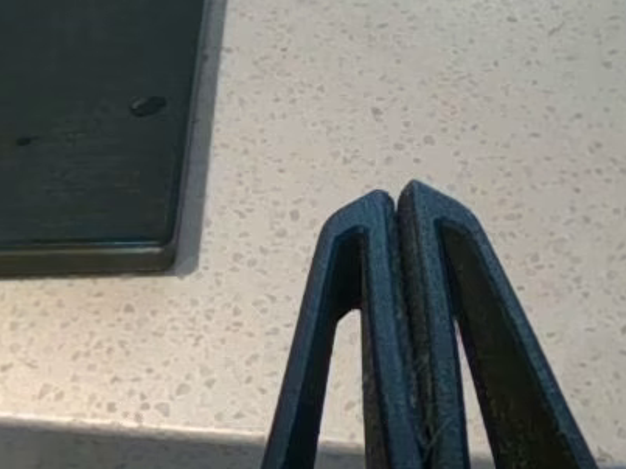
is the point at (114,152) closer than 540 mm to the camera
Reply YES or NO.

YES

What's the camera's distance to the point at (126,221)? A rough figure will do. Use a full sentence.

The range from the camera to the point at (126,221) is 349 mm.

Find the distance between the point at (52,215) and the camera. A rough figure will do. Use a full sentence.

The point at (52,215) has a depth from the camera of 354 mm.

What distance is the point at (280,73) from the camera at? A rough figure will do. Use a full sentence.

In camera coordinates, the point at (280,73) has a depth of 399 mm.

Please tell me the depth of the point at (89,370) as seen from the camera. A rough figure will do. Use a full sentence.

From the viewpoint of this photo, the point at (89,370) is 312 mm away.

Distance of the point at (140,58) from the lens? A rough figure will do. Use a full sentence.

The point at (140,58) has a depth from the camera of 408 mm.

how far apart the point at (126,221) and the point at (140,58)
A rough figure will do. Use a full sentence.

The real-world distance between the point at (126,221) and the point at (140,58) is approximately 89 mm.

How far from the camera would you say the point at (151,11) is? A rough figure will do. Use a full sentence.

The range from the camera to the point at (151,11) is 428 mm.

